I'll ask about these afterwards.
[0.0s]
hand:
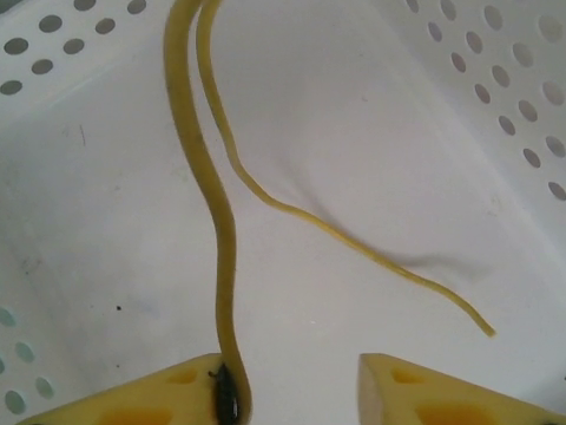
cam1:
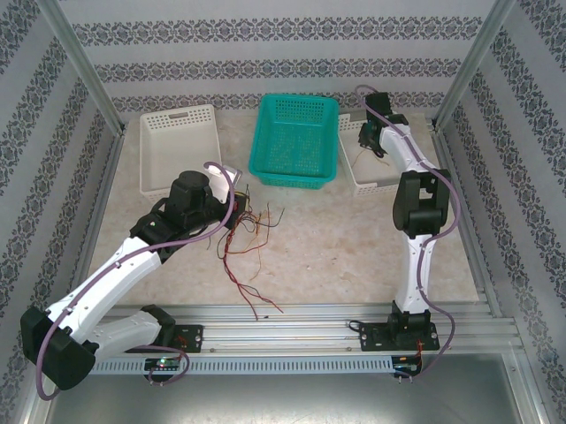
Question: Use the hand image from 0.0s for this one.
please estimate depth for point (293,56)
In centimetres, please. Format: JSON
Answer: {"estimate_cm": 19}

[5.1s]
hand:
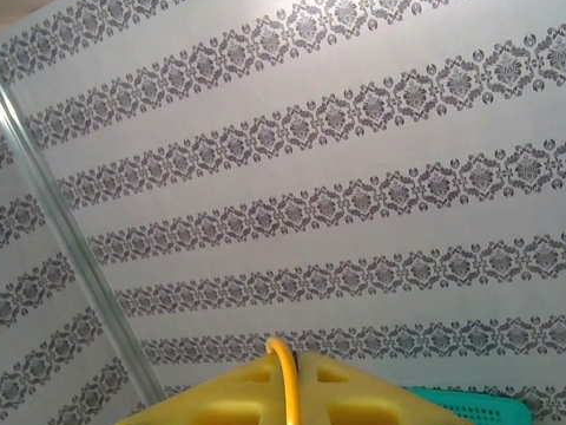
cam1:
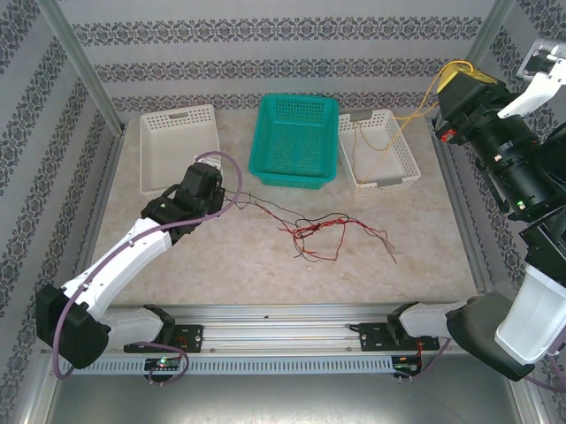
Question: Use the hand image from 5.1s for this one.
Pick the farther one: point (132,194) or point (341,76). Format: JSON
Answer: {"estimate": "point (132,194)"}

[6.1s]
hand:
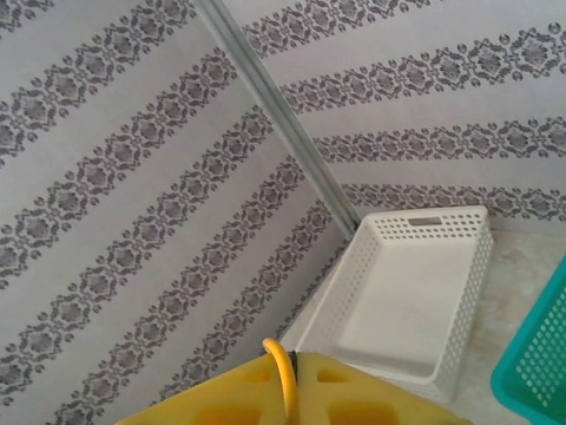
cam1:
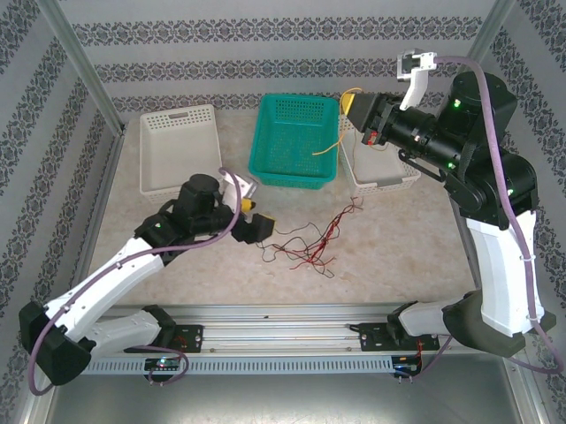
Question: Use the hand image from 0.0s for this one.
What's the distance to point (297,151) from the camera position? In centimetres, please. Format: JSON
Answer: {"estimate_cm": 19}

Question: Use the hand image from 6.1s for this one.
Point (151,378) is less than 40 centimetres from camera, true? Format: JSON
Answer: {"estimate": false}

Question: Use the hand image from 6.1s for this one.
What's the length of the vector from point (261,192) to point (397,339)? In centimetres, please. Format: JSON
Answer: {"estimate_cm": 40}

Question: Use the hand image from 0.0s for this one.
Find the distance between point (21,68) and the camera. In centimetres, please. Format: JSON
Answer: {"estimate_cm": 17}

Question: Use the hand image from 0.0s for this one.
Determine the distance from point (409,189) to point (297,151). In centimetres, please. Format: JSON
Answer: {"estimate_cm": 5}

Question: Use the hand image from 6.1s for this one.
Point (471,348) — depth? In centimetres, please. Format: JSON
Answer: {"estimate_cm": 70}

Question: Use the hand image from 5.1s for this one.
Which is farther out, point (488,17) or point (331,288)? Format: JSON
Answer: {"estimate": "point (331,288)"}

